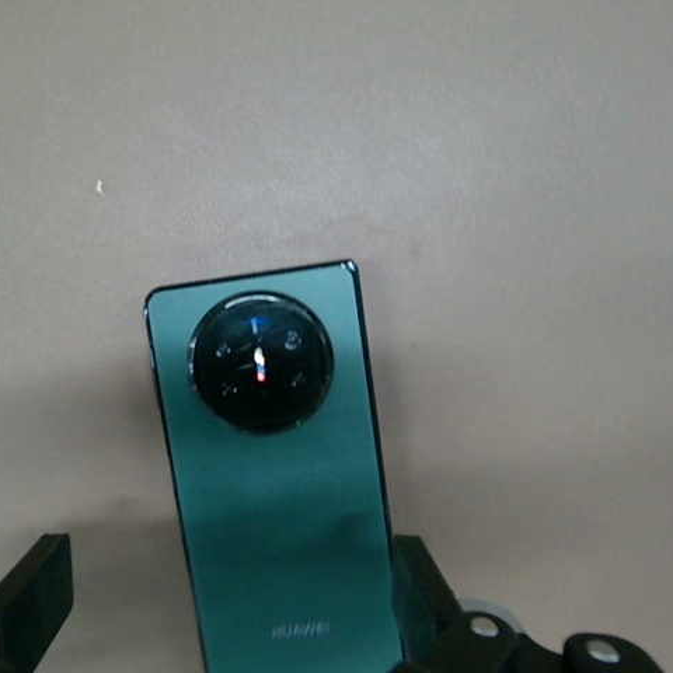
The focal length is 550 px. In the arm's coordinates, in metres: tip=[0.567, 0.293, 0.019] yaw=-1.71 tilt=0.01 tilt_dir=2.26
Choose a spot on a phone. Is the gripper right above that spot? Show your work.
Phone: pixel (271, 463)
Going straight down, the gripper lands at: (236, 524)
Offset right in the picture ≈ 0.012 m
Offset up in the picture ≈ 0.021 m
Picture right, in the arm's axes = (cos(yaw), sin(yaw)) = (cos(-1.71), sin(-1.71)) = (-0.139, -0.990)
Picture up, in the arm's axes = (-sin(yaw), cos(yaw)) = (0.990, -0.139)
Move = offset right × picture right + offset up × picture up = 0.012 × (-0.139, -0.990) + 0.021 × (0.990, -0.139) = (0.019, -0.015) m
Goal = tip + move = (0.567, 0.293) + (0.019, -0.015) = (0.586, 0.278) m
Distance to move = √(0.019² + (-0.015)²) = 0.024 m
Lined up (within 0.02 m)? 0.024 ≥ 0.02, so no
